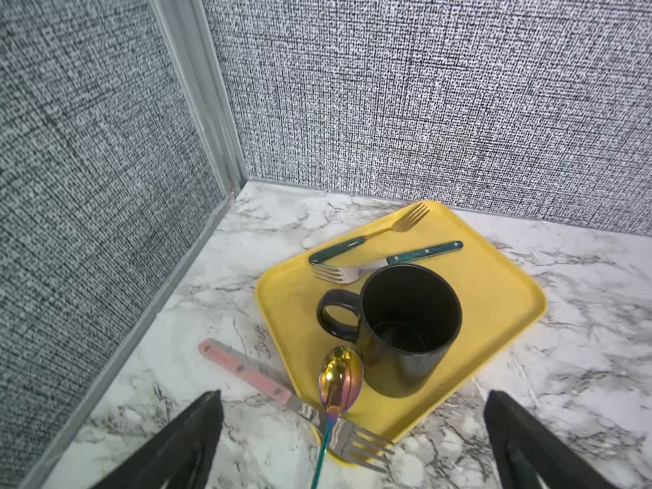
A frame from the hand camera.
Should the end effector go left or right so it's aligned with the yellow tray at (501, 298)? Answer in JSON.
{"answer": "right"}

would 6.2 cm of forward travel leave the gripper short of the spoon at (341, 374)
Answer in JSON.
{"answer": true}

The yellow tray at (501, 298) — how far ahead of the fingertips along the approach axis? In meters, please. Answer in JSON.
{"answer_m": 0.207}

